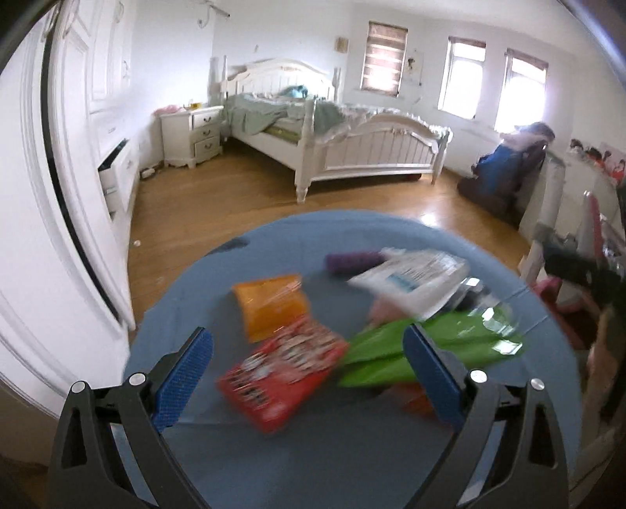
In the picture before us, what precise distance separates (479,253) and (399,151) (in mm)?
1929

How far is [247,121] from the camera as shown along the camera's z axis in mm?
2107

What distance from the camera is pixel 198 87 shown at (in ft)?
7.131

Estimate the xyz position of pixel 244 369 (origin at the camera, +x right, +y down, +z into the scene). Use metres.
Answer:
(-0.044, 0.074, 0.150)

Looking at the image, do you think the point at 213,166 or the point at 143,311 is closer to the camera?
the point at 143,311

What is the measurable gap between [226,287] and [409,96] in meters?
4.372

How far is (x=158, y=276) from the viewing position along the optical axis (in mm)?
989

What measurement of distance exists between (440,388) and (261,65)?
144.81 inches

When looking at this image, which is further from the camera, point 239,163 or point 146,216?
point 239,163

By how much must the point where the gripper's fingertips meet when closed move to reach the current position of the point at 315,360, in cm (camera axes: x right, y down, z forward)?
(0.6, 3.5, 3.0)

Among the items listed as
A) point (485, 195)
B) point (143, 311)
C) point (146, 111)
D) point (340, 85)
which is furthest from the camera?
point (340, 85)

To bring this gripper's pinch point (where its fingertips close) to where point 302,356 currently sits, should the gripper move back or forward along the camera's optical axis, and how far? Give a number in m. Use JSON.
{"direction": "forward", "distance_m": 0.031}

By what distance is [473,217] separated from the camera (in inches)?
78.10

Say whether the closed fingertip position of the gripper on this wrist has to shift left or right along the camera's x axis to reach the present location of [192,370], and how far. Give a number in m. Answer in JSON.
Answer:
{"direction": "left", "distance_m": 0.046}

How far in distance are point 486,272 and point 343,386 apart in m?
0.306

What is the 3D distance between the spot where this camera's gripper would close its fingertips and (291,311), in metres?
0.072

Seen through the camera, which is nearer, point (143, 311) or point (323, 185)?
point (143, 311)

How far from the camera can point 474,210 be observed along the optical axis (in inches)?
83.74

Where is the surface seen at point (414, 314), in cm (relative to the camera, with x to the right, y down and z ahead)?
(8.3, 4.1, 17.1)

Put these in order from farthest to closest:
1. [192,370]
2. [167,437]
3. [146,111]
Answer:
1. [146,111]
2. [167,437]
3. [192,370]

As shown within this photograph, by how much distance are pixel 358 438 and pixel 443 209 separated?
7.586 ft

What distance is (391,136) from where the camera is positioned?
1.746 metres

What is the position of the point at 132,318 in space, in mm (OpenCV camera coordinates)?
(-622, 204, 670)

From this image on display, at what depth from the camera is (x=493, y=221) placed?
6.672ft

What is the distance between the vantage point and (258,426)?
135mm

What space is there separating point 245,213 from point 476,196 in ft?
8.290

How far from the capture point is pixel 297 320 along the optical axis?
0.624 feet
